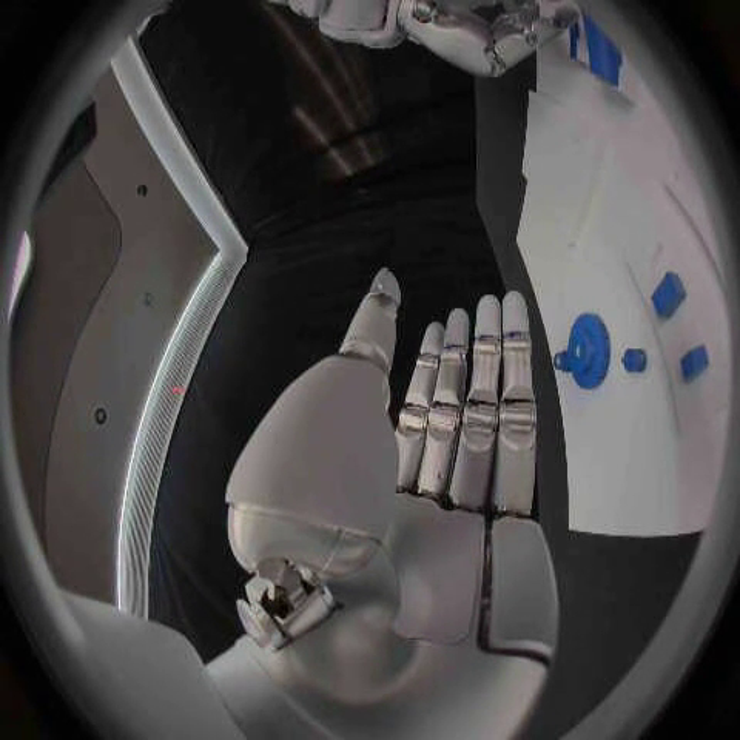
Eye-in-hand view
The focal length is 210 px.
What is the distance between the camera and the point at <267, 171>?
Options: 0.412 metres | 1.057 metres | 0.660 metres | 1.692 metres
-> 1.057 metres
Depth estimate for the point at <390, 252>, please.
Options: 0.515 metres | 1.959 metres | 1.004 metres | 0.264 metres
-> 1.004 metres
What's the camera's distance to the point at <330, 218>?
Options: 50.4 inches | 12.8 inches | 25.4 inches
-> 50.4 inches
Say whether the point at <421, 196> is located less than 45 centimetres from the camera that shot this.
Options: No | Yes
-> No
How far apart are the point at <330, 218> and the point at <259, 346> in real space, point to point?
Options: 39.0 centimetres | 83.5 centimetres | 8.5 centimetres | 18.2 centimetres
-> 83.5 centimetres
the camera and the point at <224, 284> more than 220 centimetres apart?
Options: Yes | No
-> No
